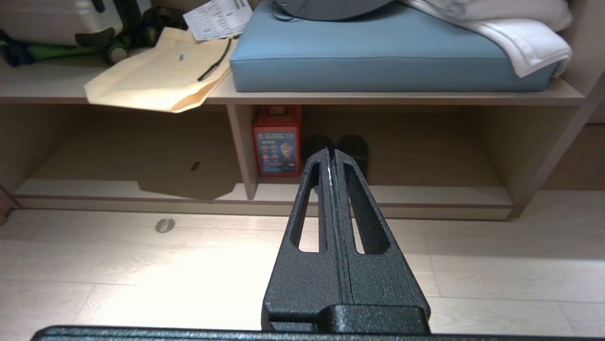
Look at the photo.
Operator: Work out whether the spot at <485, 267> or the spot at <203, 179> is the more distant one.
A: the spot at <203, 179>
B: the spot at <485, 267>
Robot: A
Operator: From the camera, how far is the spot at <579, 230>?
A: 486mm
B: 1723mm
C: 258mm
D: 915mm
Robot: D
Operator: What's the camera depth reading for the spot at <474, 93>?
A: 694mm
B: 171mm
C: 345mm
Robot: A
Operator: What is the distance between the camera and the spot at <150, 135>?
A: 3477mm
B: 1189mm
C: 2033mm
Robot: B
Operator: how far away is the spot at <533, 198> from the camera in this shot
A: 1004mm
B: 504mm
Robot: A
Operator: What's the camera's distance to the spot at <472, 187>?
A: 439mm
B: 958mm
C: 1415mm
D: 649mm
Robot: B
